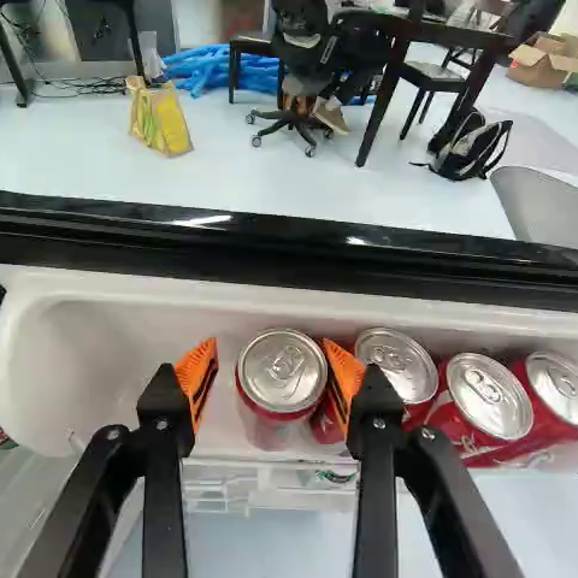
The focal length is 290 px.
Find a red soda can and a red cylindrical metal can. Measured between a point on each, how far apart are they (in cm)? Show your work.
Red soda can: at (406, 364), depth ≈ 18.8 cm
Red cylindrical metal can: at (279, 366), depth ≈ 17.3 cm
Offset in the image plane ≈ 8.3 cm
Depth offset = 18.8 − 17.3 = 1.5 cm
Straight-line distance = √(offset in the image plane² + depth offset²) = √(8.3² + 1.5²) = 8.4 cm
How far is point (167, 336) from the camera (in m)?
0.22
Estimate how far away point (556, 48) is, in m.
4.34
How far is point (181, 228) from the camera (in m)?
0.14
